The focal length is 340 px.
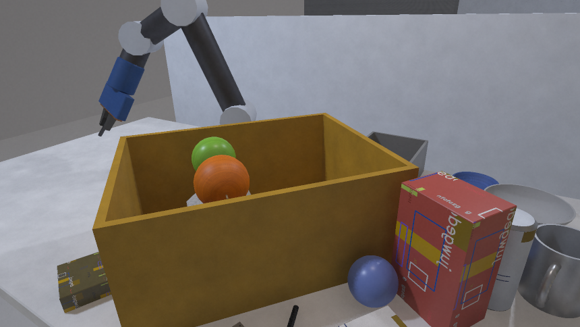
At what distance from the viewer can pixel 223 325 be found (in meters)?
0.439

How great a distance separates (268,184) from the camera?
0.731 metres

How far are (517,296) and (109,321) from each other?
0.555m

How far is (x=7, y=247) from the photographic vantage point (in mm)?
594

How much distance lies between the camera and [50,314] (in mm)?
460

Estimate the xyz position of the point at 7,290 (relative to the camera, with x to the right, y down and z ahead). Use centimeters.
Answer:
(-41.6, 18.6, 50.2)

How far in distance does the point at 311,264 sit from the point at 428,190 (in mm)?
182

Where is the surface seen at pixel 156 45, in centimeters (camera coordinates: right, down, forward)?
(-34.9, -30.7, 88.6)

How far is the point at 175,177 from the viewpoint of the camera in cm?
65.5

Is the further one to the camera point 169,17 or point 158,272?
point 169,17

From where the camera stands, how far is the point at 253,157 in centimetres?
69.5

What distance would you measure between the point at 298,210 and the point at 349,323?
13.8 centimetres

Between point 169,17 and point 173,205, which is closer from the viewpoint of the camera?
point 173,205

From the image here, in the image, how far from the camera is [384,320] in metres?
0.356

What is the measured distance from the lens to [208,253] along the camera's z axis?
402 mm

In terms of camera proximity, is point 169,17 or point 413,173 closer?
point 413,173

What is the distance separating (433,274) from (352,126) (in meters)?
0.698
